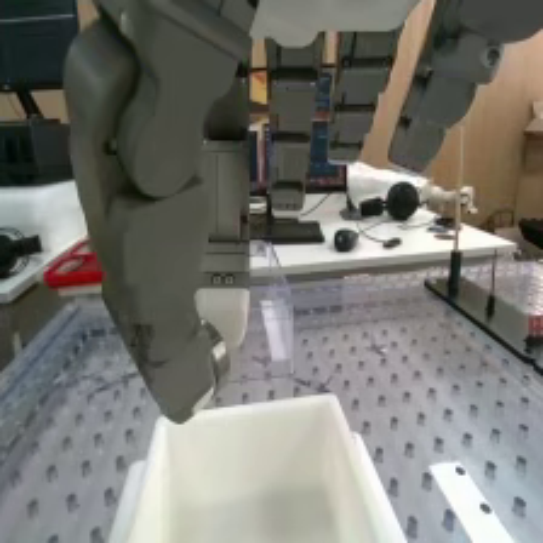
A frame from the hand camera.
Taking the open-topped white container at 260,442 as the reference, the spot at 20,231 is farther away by 0.713 m.
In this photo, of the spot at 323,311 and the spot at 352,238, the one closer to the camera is the spot at 323,311.
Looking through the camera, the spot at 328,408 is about 0.205 m away.
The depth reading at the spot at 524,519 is 0.204 m.
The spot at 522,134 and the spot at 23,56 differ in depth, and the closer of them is the spot at 23,56.
